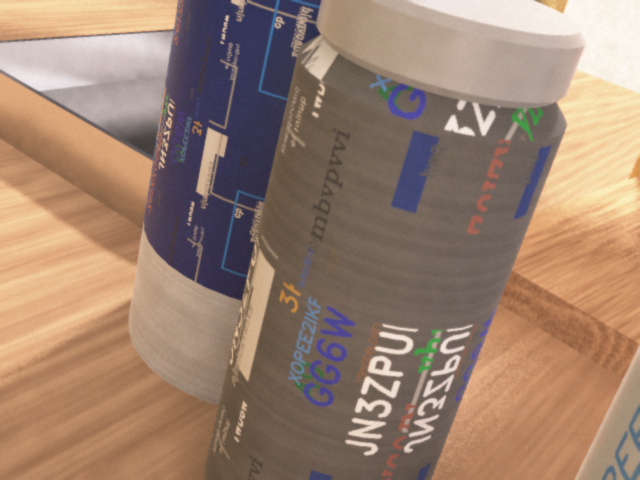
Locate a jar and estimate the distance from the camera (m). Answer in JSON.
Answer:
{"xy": [389, 233], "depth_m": 0.172}

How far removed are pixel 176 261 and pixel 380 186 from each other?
4.29 inches

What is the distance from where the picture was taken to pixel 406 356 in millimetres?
186

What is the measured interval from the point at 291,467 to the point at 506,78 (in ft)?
0.34

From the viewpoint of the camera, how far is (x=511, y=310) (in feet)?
1.23

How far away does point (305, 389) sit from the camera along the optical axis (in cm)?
19.3

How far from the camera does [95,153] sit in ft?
1.21

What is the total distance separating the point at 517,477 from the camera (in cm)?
27.6

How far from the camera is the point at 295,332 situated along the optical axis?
190 mm

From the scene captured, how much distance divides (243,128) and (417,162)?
0.265 ft

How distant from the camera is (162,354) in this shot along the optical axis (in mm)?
276

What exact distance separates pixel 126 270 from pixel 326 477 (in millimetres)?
157

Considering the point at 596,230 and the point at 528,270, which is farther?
the point at 596,230

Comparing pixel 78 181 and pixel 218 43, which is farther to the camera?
pixel 78 181

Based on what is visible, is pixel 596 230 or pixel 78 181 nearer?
pixel 78 181

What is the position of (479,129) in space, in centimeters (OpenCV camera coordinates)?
(3.1, -2.1, 16.4)

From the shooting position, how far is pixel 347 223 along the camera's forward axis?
175 mm

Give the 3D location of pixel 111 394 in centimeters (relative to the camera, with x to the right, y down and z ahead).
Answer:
(-6.5, 4.8, 26.6)
